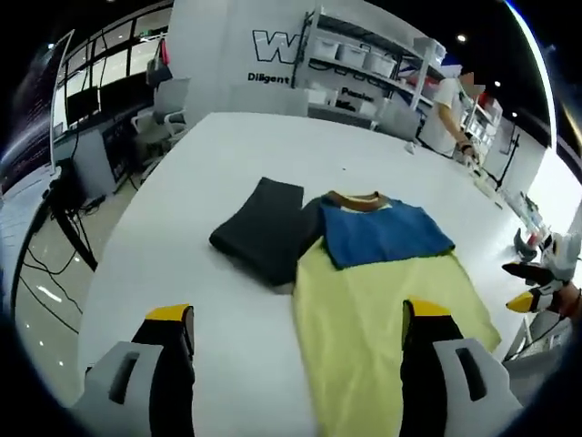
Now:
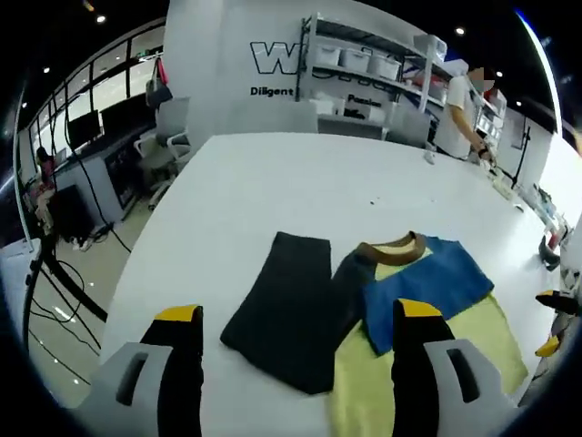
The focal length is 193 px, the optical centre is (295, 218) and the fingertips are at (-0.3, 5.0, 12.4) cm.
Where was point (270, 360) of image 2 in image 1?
[247, 253]
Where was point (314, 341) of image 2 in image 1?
[282, 244]
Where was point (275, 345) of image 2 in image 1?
[251, 242]
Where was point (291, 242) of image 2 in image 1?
[272, 185]
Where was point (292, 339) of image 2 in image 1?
[265, 240]
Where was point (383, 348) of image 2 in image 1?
[342, 263]
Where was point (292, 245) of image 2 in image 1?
[272, 186]
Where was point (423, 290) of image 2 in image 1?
[382, 232]
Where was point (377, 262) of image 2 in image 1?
[341, 205]
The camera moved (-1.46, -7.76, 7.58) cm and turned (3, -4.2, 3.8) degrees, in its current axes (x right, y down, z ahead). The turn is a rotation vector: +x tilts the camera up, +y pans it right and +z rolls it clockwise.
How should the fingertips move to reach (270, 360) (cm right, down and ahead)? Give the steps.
Same point in image 1: (247, 253)
Lens distortion: too large to triangulate
Depth by eye ≈ 14.4 cm
Right of the camera ≈ -2.3 cm
Down from the camera ≈ 13.4 cm
From the fingertips = (right, down, depth) - fingertips = (-2.3, 13.4, 14.4) - (-0.3, 5.0, 12.4) = (-2.0, 8.4, 2.0) cm
Between the fingers? no
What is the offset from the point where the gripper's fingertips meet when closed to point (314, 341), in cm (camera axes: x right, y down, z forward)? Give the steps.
Same point in image 1: (282, 244)
Lens distortion: too large to triangulate
Depth by eye ≈ 16.4 cm
Right of the camera ≈ 1.9 cm
Down from the camera ≈ 12.3 cm
From the fingertips = (right, down, depth) - fingertips = (1.9, 12.3, 16.4) - (-0.3, 5.0, 12.4) = (2.2, 7.3, 4.0) cm
Between the fingers? no
